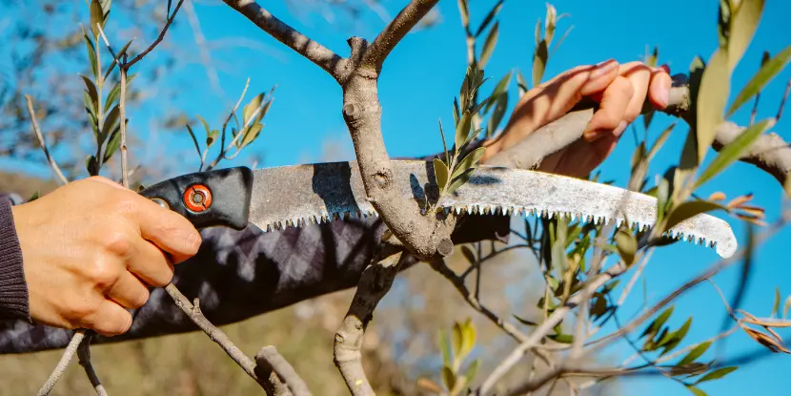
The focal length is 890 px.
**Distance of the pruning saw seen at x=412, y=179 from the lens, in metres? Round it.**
0.50

